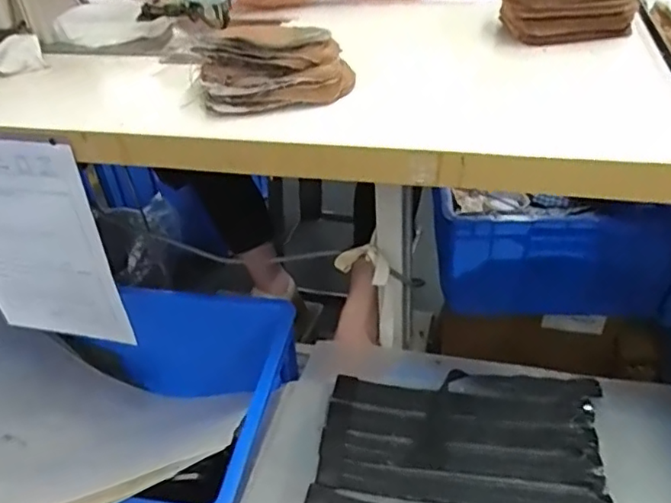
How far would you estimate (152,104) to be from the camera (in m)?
0.882

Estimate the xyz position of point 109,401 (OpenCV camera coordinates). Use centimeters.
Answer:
(-36.7, 24.3, 96.4)

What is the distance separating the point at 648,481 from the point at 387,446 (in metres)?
0.267

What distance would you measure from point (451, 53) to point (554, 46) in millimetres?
256

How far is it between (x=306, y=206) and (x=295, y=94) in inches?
48.01

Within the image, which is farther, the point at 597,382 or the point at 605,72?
the point at 605,72

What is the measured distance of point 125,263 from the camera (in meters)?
1.274

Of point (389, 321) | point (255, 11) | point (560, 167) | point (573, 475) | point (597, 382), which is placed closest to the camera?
point (560, 167)

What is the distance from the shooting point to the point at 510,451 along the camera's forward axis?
65.5 cm

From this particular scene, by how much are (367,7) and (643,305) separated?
66.2 cm

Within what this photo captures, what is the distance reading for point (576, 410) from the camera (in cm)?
68.1

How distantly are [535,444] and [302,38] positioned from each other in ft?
1.661

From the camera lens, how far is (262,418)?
29.33 inches

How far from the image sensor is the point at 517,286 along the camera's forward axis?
3.268 feet

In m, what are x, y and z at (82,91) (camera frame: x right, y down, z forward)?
(-0.368, -0.233, 0.864)

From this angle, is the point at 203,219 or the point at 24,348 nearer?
the point at 24,348

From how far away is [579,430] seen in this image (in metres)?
0.660

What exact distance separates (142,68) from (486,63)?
0.558 m

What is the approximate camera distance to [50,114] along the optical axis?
0.871 metres

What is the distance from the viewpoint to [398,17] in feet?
3.119

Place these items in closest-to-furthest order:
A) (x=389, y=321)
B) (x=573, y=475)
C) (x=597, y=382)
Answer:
(x=573, y=475)
(x=597, y=382)
(x=389, y=321)

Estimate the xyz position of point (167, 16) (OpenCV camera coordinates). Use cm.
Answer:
(-24.4, -34.1, 86.2)
